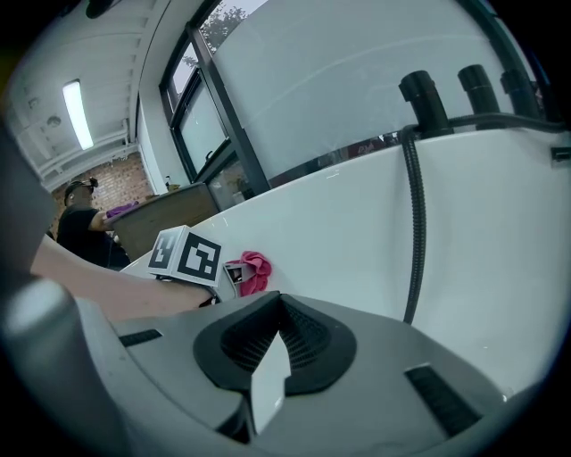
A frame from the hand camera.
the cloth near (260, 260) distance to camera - 27.1 cm
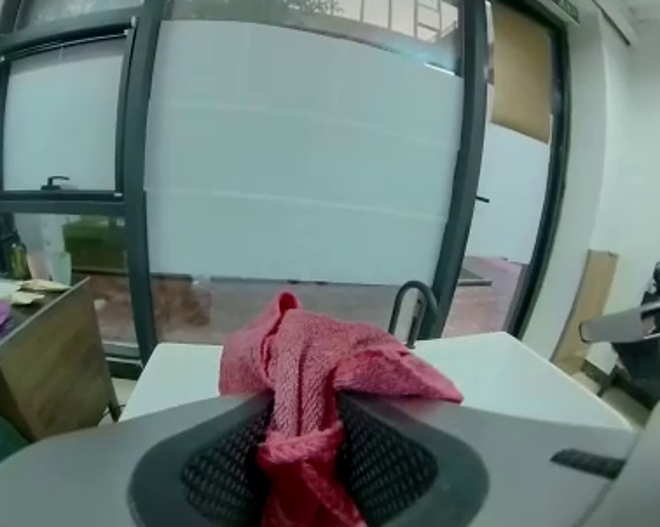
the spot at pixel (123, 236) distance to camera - 105.7 cm
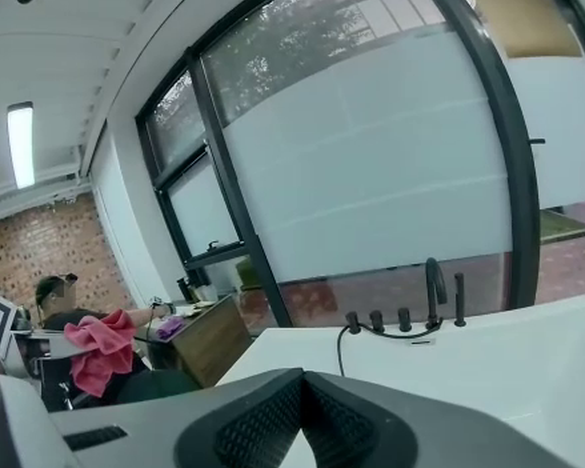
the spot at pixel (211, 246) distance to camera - 175.4 cm
